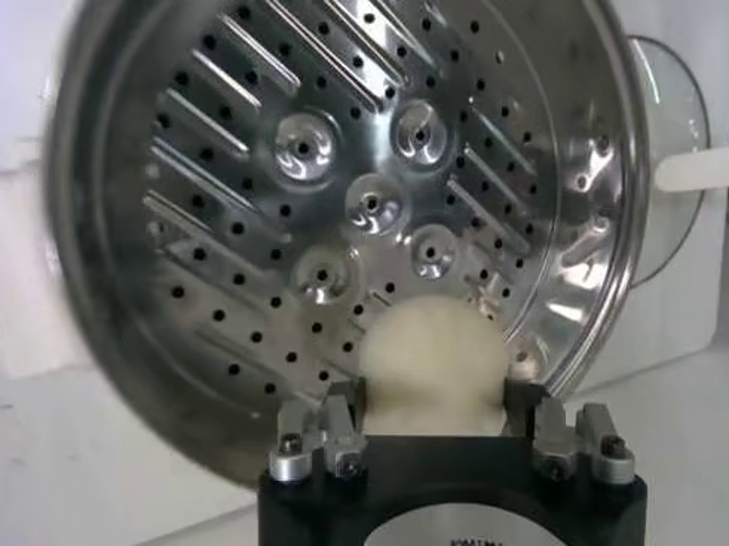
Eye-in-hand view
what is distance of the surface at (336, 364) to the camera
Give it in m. 0.303 metres
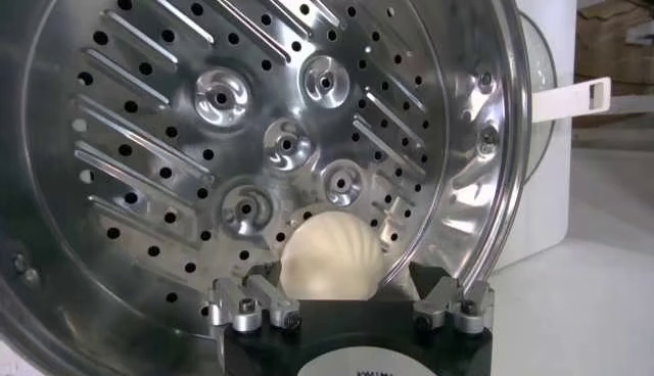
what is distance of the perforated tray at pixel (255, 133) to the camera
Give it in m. 0.219 metres
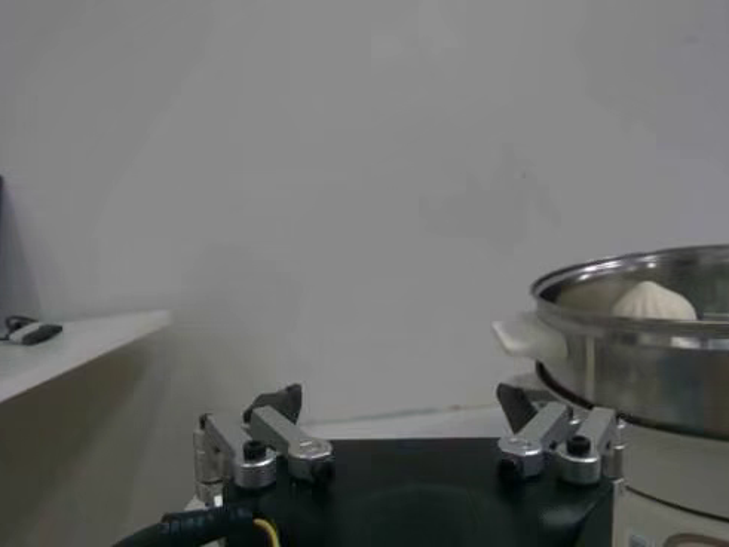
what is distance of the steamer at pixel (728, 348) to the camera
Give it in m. 0.272 metres
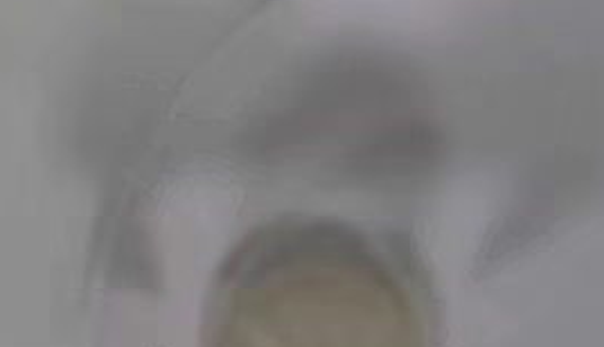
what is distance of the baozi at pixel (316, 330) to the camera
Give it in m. 0.270 metres
